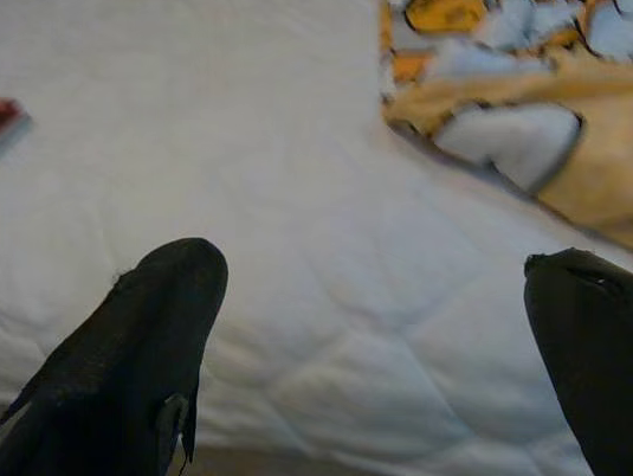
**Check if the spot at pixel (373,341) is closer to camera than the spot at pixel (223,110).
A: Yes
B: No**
A

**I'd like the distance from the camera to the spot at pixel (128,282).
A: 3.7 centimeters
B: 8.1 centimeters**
B

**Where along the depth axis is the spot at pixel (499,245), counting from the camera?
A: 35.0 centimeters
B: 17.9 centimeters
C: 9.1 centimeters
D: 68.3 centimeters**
A

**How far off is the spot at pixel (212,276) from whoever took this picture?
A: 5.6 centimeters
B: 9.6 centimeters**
B

